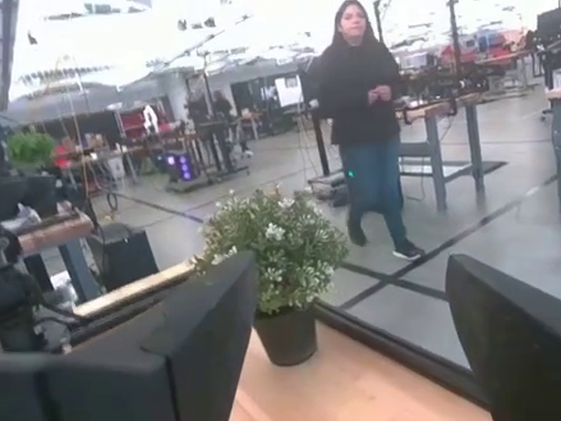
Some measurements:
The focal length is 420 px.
depth at the point at (437, 55):
4.0 m.
the point at (524, 138) distance from lens:
4.3 m.
the point at (345, 72) observed depth:
2.4 m.
farther object (the point at (560, 97) | the point at (128, 215)):
The point at (128, 215).
Euclidean the point at (437, 55)–the point at (560, 97):
1.8 m.
measured distance the point at (524, 138) to the point at (192, 397):
5.1 m.
